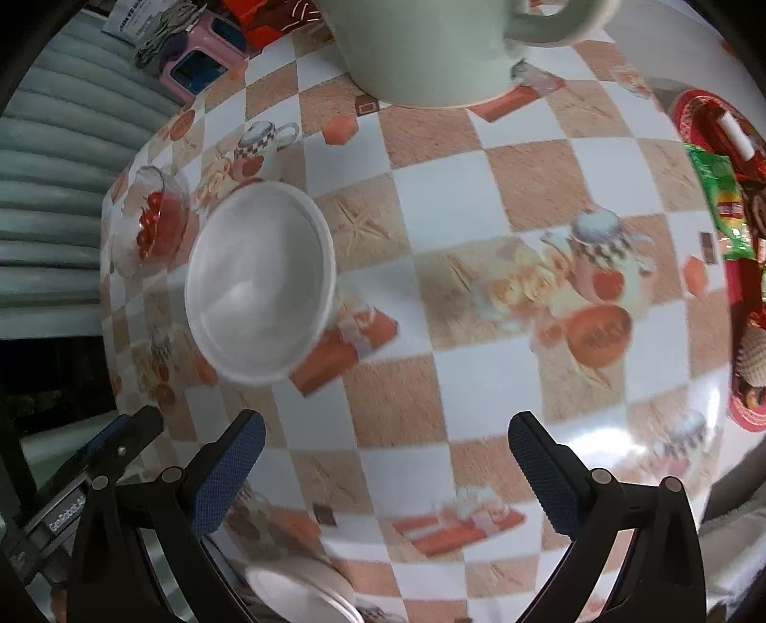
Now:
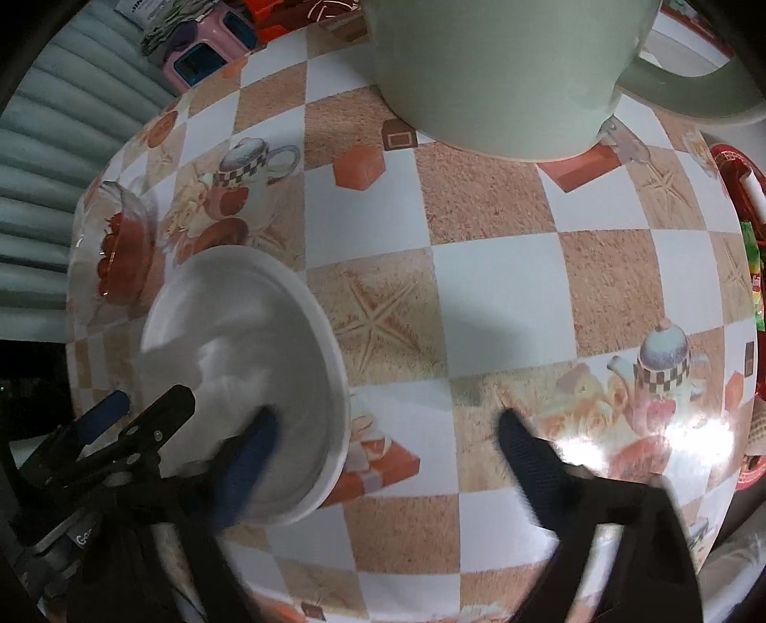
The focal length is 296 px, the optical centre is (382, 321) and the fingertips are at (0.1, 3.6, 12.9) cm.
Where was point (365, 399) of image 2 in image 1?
[354, 280]
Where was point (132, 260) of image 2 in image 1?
[171, 224]
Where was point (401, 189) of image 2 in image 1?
[370, 139]
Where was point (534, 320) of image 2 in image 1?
[470, 209]
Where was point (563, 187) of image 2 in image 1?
[488, 119]
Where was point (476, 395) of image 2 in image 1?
[433, 265]
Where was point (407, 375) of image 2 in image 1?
[382, 258]
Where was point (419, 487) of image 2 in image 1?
[400, 349]
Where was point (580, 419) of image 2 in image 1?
[524, 282]
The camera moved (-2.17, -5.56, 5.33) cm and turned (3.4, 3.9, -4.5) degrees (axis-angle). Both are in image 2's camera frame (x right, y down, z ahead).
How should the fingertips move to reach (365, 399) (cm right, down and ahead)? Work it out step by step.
In image 1: (354, 280)
Lens distortion: small
Corrected for the turn = (354, 280) rotated by (-3.4, -3.9, 4.5) degrees = (336, 295)
Parallax in y = 295 - 399 = -104 px
Pixels from centre = 295 - 321 = -26 px
Depth = (focal length · move down - pixels from centre · move ahead) / parallax = (296 · (-5.56) - (-26) · 5.33) / (-104) = (-1645.76 - (-138.58)) / (-104) = -1507.18 / (-104) = 14.5 cm
Right of the camera = (x - centre x) · depth / focal length = (365 - 382) · 14.5 / 296 = -0.8 cm
Down from the camera = (y - centre y) · depth / focal length = (399 - 321) · 14.5 / 296 = 3.8 cm
Offset = (right, down, depth) - fingertips = (-0.8, 3.8, 14.5) - (0.1, 3.6, 12.9) = (-0.9, 0.2, 1.6) cm
Between the fingers? maybe
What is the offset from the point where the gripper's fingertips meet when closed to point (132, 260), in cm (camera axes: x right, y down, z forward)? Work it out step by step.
In image 1: (171, 224)
Lens distortion: too large to triangulate
Depth by eye ≈ 16.9 cm
Right of the camera ≈ -20.0 cm
Down from the camera ≈ -4.8 cm
Offset = (right, down, depth) - fingertips = (-20.0, -4.8, 16.9) - (0.1, 3.6, 12.9) = (-20.1, -8.4, 4.0) cm
Between the fingers? no
